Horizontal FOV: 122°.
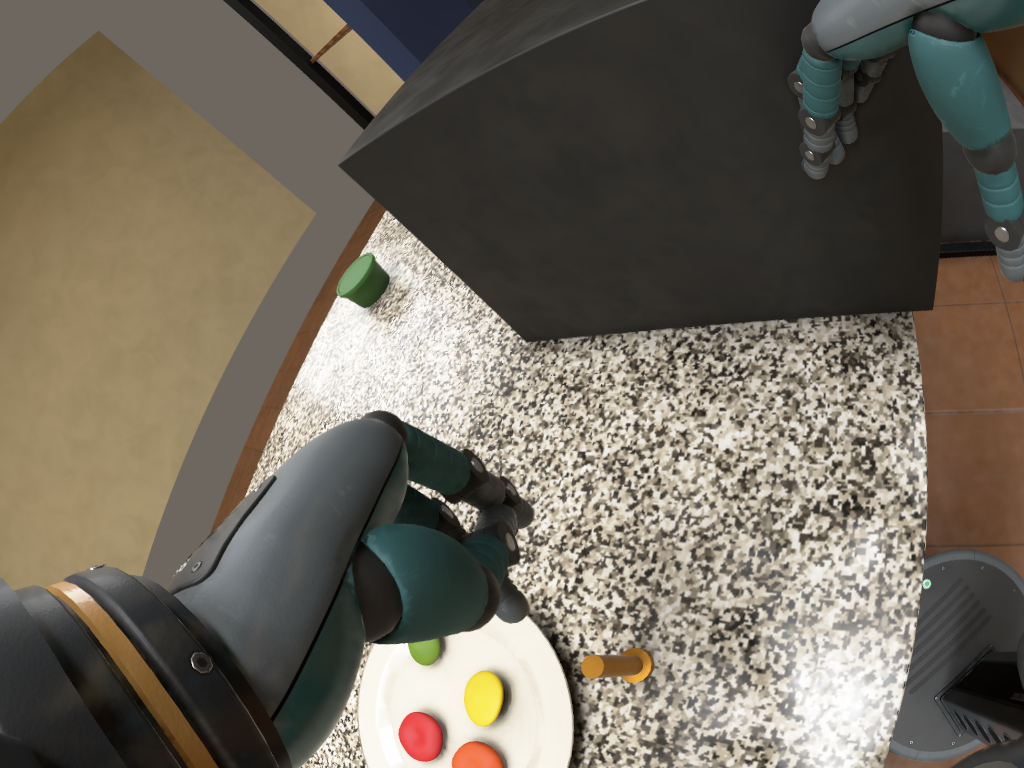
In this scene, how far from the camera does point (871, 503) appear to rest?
0.269 metres

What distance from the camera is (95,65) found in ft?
10.820

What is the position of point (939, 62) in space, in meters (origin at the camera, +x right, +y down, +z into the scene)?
(0.126, -0.095, 0.077)

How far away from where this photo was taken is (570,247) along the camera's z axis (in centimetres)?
39.3

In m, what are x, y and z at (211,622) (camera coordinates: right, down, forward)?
(-0.049, 0.039, 0.060)

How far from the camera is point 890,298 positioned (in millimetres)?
303

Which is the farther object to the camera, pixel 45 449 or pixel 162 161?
pixel 162 161

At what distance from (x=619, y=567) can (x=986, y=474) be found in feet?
3.917

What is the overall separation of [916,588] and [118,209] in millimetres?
6399

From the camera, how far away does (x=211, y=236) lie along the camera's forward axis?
4.884m

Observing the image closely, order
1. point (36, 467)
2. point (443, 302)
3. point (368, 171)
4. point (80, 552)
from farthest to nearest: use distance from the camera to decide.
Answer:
point (80, 552) → point (36, 467) → point (443, 302) → point (368, 171)

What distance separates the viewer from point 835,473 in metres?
0.297

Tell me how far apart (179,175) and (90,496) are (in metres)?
3.882

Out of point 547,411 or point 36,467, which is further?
point 36,467

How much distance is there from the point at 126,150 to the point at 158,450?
11.775ft

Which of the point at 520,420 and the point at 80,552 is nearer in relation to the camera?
the point at 520,420

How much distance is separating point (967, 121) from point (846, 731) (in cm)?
34.0

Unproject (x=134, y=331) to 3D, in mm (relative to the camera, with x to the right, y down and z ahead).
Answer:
(-4225, -588, 4178)

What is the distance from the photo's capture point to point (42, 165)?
306.7 cm

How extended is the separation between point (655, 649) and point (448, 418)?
36.8cm

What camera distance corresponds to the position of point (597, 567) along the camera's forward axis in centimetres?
37.9

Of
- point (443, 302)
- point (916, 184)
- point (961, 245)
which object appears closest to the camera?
point (916, 184)

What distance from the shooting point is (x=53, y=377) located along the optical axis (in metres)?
3.411
